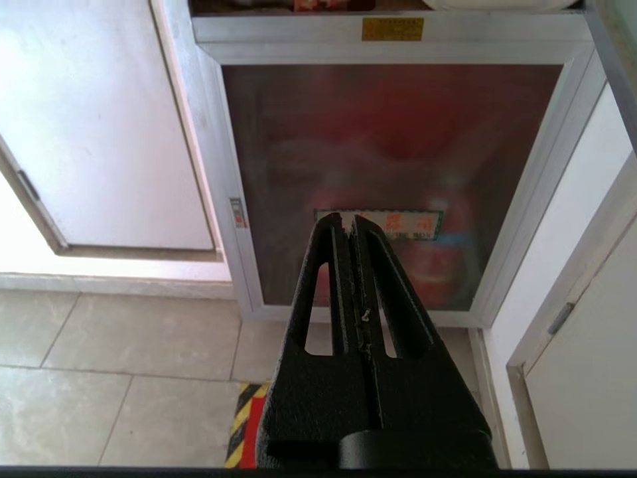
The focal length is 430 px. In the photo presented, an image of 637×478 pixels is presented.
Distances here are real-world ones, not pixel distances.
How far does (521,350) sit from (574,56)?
646 mm

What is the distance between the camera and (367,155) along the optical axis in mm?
839

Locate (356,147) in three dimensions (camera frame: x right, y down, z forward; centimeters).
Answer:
(7.3, -17.4, 82.8)

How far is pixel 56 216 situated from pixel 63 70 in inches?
20.32

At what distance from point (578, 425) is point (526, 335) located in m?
0.216

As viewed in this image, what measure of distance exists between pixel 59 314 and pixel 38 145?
0.614 m

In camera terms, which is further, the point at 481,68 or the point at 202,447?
the point at 202,447

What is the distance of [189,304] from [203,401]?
360mm

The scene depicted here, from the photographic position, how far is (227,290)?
1.452 meters

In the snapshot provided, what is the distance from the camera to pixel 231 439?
3.821ft

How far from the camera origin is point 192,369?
1.309 meters

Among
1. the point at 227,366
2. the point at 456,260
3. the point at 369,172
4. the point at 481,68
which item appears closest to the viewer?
the point at 481,68

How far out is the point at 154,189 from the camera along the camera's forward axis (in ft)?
4.001

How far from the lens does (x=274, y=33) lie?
0.682 meters

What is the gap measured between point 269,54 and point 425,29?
0.819ft

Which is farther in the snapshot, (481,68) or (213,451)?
(213,451)

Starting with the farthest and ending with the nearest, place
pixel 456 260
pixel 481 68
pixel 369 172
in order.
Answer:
pixel 456 260 > pixel 369 172 > pixel 481 68

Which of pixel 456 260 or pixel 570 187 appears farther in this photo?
pixel 456 260

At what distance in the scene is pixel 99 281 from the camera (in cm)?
147.4

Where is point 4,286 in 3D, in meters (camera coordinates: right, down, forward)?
(-1.121, 0.169, 1.512)

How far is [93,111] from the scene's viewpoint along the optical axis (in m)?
1.049

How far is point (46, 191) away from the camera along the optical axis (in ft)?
4.095

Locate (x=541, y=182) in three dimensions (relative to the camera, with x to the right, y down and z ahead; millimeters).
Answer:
(434, -109, 846)
